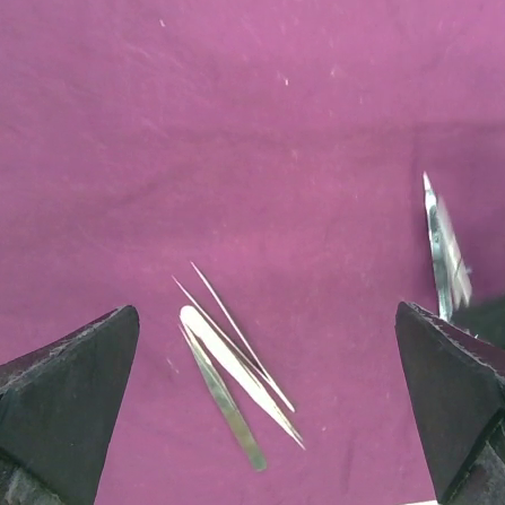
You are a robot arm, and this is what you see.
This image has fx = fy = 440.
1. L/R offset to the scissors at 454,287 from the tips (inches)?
Right 5.1 inches.
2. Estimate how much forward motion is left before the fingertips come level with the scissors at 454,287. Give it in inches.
~4.3 inches.
